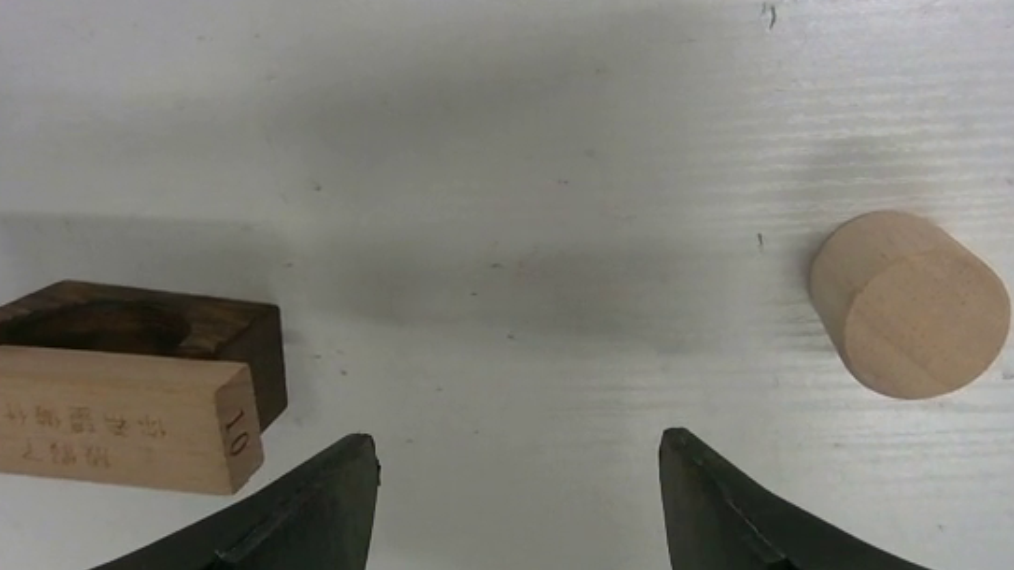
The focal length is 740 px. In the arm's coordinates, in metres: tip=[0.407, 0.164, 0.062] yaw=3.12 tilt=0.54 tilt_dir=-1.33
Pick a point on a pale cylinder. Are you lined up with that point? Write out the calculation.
Pale cylinder: pixel (910, 305)
Spot straight below the gripper: (543, 381)
Error right in the picture: about 0.071 m
Error up in the picture: about 0.031 m
Picture right, in the arm's axes = (cos(yaw), sin(yaw)) = (cos(3.12), sin(3.12)) = (-1.000, 0.022)
Picture up, in the arm's axes = (-sin(yaw), cos(yaw)) = (-0.022, -1.000)
Move = error right * picture right + error up * picture up = 0.071 * (-1.000, 0.022) + 0.031 * (-0.022, -1.000) = (-0.072, -0.029) m
Goal = tip + move = (0.407, 0.164) + (-0.072, -0.029) = (0.335, 0.135) m
Distance to move = sqrt((-0.072)^2 + (-0.029)^2) = 0.078 m
Lined up (within 0.02 m)? 0.078 >= 0.02, so no
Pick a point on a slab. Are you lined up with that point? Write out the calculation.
Slab: pixel (92, 417)
Spot straight below the gripper: (543, 381)
Error right in the picture: about -0.087 m
Error up in the picture: about 0.006 m (as if seen from straight overhead; perspective puts the point's pixel below the landing spot)
Picture right, in the arm's axes = (cos(yaw), sin(yaw)) = (cos(3.12), sin(3.12)) = (-1.000, 0.022)
Picture up, in the arm's axes = (-sin(yaw), cos(yaw)) = (-0.022, -1.000)
Move = error right * picture right + error up * picture up = -0.087 * (-1.000, 0.022) + 0.006 * (-0.022, -1.000) = (0.087, -0.008) m
Goal = tip + move = (0.407, 0.164) + (0.087, -0.008) = (0.494, 0.156) m
Distance to move = sqrt(0.087^2 + (-0.008)^2) = 0.087 m
Lined up (within 0.02 m)? 0.087 >= 0.02, so no
